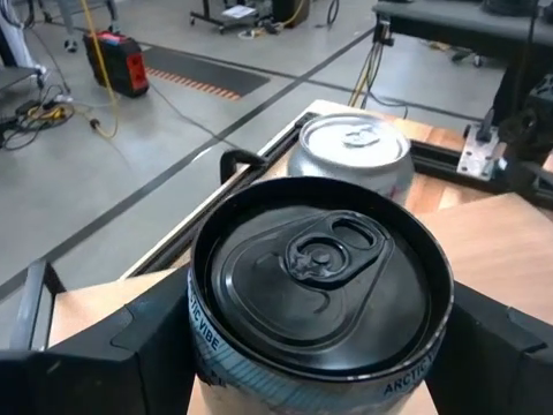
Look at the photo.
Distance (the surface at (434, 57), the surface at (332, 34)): 1.1m
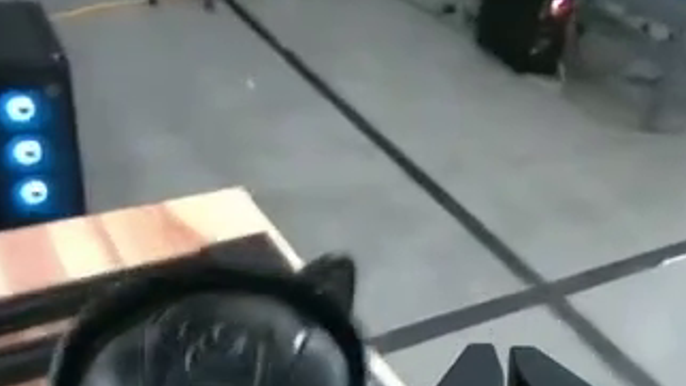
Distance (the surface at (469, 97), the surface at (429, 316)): 1.6m
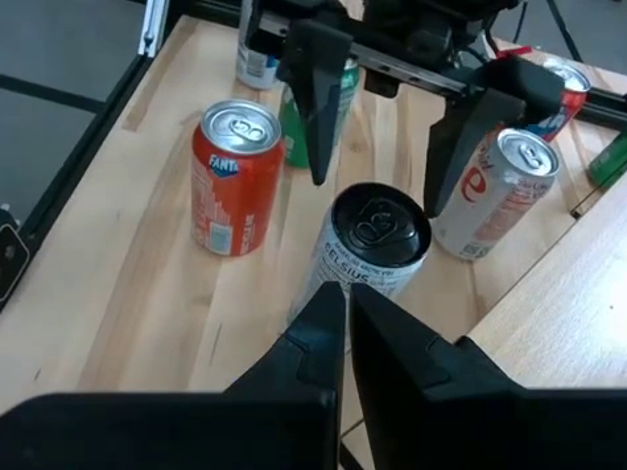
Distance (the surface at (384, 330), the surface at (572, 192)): 0.6m
